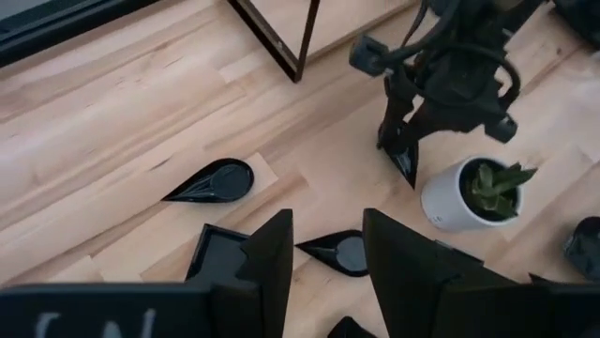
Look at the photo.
distance from camera to the teardrop plate at <336, 252>? ~32.7cm.
How far does the camera sit from the white pot at <466, 195>? ~30.2cm.
Estimate depth: pixel <534, 71>. ~45.1cm.
Depth reading at pixel <461, 44>? ~23.3cm.
Depth check: which is nearer the camera, pixel <353, 224> or pixel <369, 85>? Pixel <353, 224>.
Find the distance between pixel <272, 71> and the camera. ~39.5cm.
